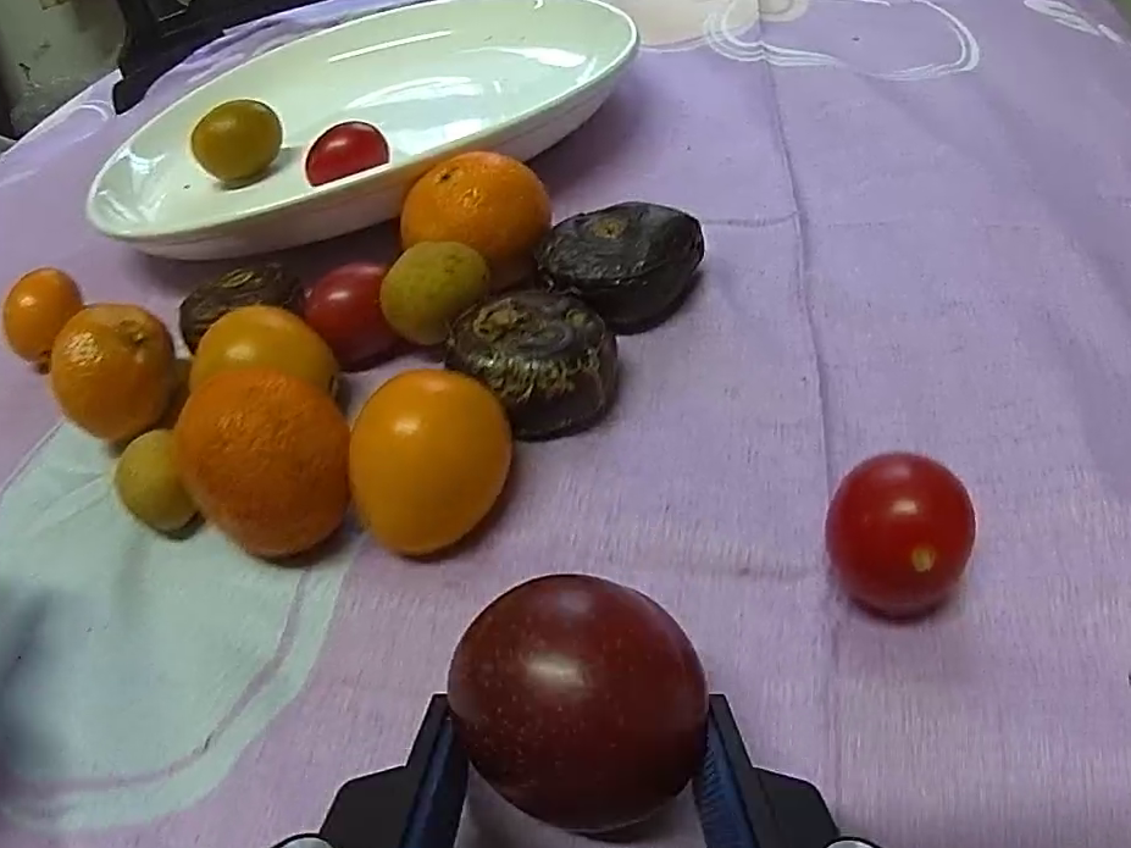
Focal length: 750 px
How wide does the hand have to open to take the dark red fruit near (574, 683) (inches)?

1.6

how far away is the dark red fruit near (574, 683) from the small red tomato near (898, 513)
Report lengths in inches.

2.6

